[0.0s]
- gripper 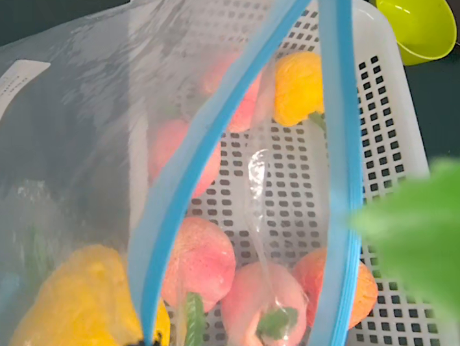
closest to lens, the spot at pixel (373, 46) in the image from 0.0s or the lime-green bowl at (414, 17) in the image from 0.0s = the spot at pixel (373, 46) in the image from 0.0s
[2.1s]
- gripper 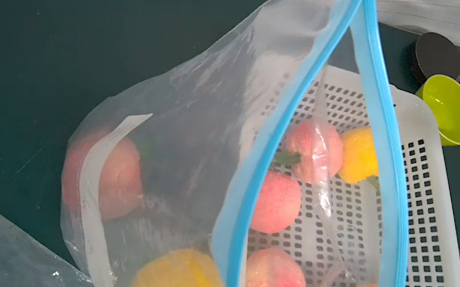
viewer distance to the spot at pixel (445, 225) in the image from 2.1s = 0.405 m
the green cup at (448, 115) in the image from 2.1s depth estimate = 0.583 m
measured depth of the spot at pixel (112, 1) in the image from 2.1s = 0.470 m
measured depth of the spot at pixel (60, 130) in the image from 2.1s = 0.399 m
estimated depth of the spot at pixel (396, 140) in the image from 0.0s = 0.437 m
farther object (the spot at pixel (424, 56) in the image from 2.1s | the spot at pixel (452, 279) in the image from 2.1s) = the spot at pixel (424, 56) in the image from 2.1s
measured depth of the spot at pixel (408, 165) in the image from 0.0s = 0.428 m
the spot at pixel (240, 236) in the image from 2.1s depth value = 0.097 m
